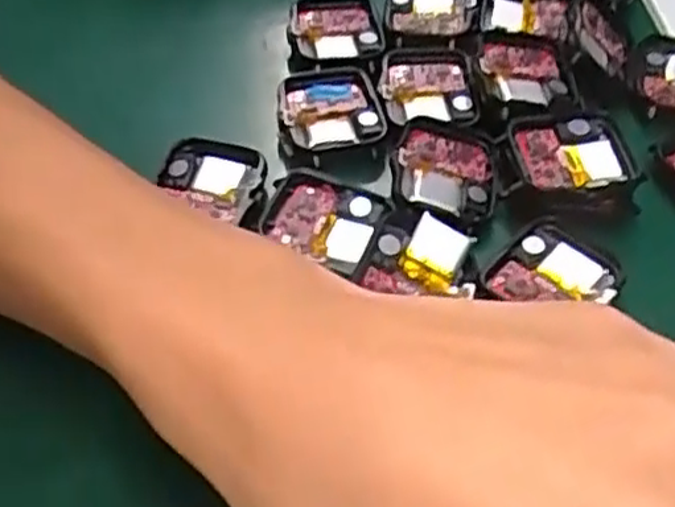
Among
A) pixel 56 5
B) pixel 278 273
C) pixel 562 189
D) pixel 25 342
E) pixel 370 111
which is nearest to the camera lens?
pixel 278 273

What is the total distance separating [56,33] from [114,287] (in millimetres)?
425

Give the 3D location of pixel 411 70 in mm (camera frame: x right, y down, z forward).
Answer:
(29, -72, 333)

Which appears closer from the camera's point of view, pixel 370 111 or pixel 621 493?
pixel 621 493

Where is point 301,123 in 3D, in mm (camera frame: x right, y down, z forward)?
(-13, -48, 316)

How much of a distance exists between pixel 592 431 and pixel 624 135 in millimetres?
176

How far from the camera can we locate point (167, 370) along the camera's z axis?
0.193m

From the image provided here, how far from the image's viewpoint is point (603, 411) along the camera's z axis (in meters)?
0.161

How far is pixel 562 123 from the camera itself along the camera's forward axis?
303 mm

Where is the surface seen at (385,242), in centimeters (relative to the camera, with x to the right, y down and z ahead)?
(1.5, -0.4, 27.1)

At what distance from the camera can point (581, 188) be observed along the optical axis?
0.946ft

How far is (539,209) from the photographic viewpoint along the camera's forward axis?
0.936 feet

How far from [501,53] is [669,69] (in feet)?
0.230

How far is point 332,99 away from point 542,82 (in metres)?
0.080

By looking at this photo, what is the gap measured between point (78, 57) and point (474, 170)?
1.337 feet

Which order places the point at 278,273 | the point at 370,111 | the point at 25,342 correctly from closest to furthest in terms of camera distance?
the point at 278,273 → the point at 25,342 → the point at 370,111

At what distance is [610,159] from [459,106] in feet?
0.197

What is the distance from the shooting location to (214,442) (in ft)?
0.612

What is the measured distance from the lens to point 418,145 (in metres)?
0.304

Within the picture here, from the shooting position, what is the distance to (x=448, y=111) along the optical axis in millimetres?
323

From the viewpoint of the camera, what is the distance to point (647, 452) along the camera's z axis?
152 mm

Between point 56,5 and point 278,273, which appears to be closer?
point 278,273

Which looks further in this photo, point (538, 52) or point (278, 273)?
point (538, 52)
